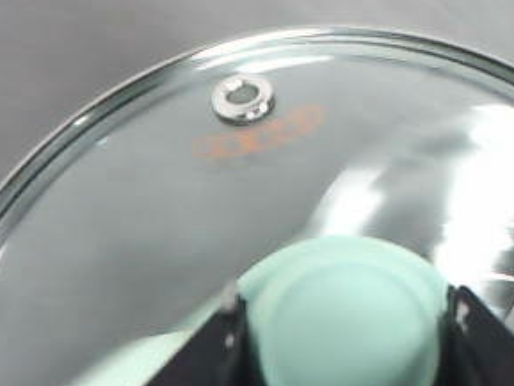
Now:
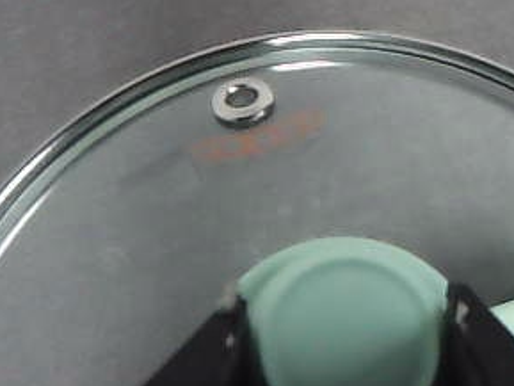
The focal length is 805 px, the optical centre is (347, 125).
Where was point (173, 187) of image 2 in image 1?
moved
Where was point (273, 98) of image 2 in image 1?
moved
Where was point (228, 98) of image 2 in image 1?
moved
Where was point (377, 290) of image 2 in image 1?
moved
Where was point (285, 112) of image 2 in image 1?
moved
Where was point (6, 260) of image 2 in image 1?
moved
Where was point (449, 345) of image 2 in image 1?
on the gripper
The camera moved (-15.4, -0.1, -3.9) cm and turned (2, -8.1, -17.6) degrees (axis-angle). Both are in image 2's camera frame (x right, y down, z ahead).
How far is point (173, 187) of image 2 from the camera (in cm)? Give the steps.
In image 1: it moved, so can't triangulate
Depth: about 17.8 cm
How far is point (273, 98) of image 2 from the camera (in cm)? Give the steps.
In image 1: it moved, so can't triangulate
Depth: about 17.4 cm
